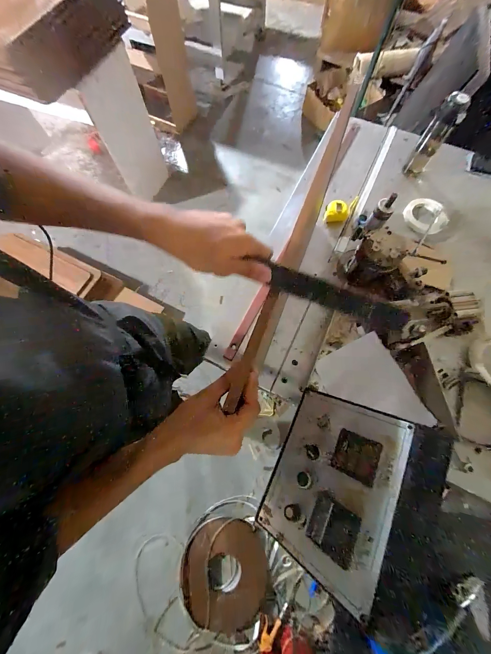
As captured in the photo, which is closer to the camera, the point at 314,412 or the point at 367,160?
the point at 314,412

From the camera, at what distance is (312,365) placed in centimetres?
70.1

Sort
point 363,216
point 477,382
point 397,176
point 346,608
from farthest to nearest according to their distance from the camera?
1. point 397,176
2. point 363,216
3. point 477,382
4. point 346,608

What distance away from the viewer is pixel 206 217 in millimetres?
310

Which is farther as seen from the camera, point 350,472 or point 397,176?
point 397,176

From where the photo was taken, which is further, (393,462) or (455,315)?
(455,315)

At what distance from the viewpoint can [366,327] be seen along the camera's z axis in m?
0.71

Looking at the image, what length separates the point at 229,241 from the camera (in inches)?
11.99

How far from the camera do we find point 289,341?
0.73m

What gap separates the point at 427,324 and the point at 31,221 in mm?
852

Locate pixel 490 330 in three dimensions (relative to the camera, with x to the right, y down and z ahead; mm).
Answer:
(672, 11, 673)

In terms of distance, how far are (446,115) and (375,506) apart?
41.99 inches

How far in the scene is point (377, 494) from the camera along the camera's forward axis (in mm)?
375

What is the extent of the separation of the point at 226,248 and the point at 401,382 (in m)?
0.63

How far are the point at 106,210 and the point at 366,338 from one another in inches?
27.01

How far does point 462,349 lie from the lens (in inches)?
26.92

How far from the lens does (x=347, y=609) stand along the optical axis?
1.090 ft

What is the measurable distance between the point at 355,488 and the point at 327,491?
5.0 centimetres

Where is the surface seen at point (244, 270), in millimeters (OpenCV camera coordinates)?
(-1, -75, 326)

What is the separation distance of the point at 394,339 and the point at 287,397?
343mm

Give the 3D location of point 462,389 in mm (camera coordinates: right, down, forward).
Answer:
(576, 166, 653)

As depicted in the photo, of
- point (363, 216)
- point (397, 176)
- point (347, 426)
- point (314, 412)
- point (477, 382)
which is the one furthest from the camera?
point (397, 176)

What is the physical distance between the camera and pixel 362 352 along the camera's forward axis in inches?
27.95
